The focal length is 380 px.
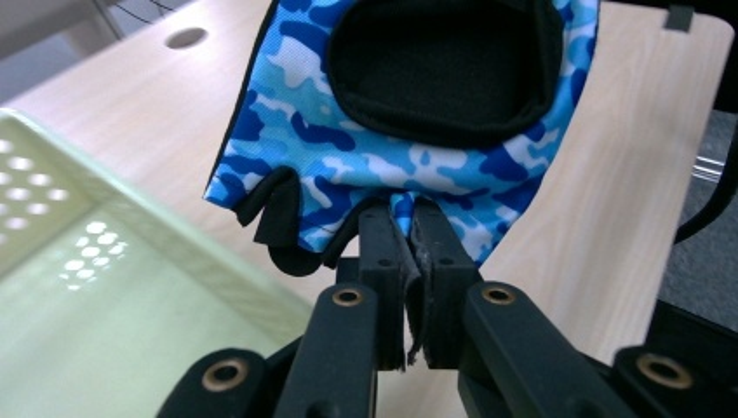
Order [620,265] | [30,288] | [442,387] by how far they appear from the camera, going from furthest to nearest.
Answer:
[30,288] → [620,265] → [442,387]

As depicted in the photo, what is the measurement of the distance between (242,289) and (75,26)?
154.1cm

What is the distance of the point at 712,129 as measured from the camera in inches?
42.88

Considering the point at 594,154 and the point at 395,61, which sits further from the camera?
the point at 594,154

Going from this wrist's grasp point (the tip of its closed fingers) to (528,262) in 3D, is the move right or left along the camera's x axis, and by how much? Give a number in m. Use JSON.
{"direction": "right", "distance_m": 0.085}

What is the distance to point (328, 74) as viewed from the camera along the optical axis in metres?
0.09

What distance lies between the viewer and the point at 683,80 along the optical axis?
1.015 feet

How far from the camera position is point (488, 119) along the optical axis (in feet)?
0.33

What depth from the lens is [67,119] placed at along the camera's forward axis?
0.37 metres

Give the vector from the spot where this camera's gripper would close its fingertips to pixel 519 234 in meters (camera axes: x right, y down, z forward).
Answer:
(0.085, 0.008, 0.124)

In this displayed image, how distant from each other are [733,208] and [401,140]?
1.25 m

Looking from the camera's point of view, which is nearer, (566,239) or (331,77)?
(331,77)

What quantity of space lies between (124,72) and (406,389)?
438 millimetres

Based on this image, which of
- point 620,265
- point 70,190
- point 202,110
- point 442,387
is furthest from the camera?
point 202,110

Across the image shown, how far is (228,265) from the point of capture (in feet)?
0.55

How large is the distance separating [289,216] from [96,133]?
1.149 feet

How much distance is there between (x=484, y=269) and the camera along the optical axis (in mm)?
225

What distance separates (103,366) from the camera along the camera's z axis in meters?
0.21

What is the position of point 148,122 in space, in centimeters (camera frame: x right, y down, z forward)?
(-20.6, -8.1, 35.0)

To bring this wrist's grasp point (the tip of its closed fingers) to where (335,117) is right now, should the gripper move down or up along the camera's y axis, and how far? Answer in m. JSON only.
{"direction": "up", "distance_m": 0.030}

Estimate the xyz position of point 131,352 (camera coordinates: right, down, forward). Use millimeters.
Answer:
(-137, 82, 215)

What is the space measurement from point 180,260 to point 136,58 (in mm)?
313

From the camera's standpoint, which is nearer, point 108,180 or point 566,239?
point 108,180

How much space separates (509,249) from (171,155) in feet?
0.91

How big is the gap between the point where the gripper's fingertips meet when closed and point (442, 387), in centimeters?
11.4

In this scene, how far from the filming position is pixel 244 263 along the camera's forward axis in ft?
0.53

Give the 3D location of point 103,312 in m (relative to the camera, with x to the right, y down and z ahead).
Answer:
(-0.165, 0.064, 0.233)
